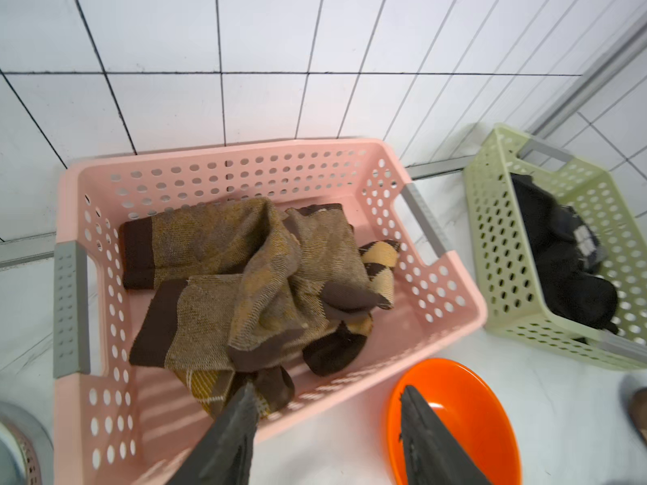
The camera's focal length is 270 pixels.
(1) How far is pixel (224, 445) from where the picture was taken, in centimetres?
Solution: 6.8 centimetres
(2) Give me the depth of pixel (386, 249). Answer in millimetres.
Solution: 285 millimetres
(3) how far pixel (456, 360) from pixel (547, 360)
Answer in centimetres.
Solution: 12.9 centimetres
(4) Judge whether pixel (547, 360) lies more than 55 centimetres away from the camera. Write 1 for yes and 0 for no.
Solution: 0
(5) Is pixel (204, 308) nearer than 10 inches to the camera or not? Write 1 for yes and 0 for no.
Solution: 1
